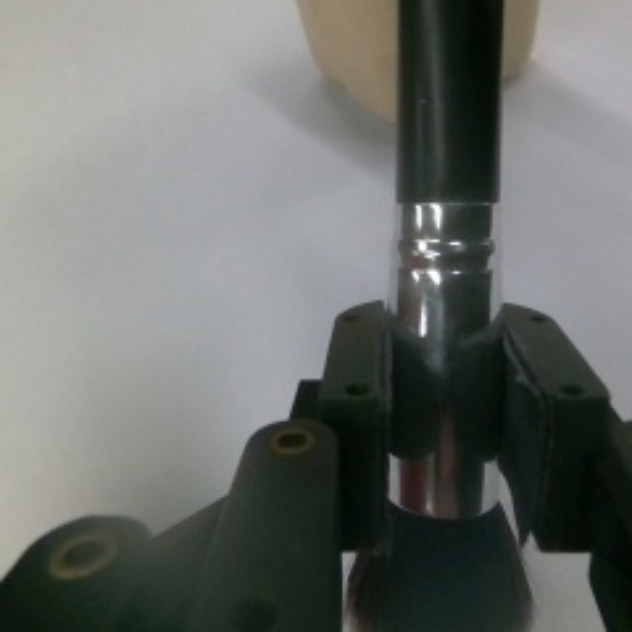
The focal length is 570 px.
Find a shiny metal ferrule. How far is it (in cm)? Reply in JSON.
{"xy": [446, 269], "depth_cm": 7.3}
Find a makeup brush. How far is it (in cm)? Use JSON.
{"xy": [438, 580], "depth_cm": 7.6}
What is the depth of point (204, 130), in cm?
26.3
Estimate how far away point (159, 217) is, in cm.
23.7
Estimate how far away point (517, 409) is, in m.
0.077
